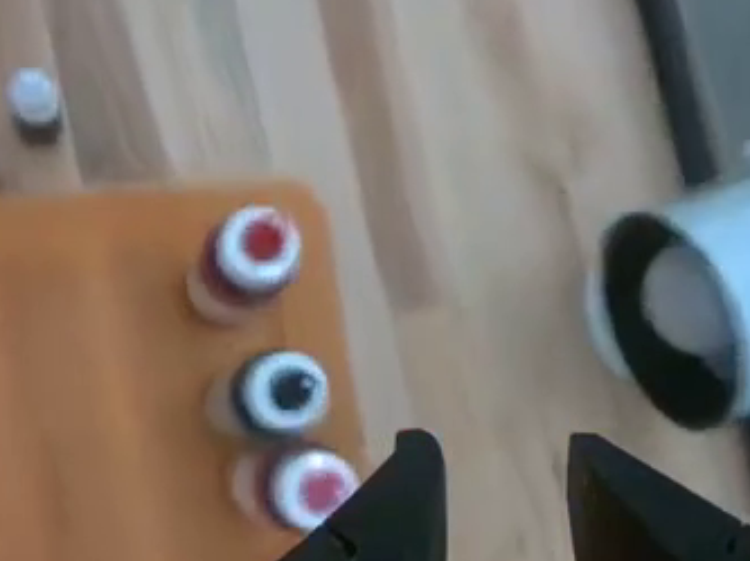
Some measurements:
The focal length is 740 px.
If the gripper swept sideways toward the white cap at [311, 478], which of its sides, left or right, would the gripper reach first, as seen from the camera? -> right
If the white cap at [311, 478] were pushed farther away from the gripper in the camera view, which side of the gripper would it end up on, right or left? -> left
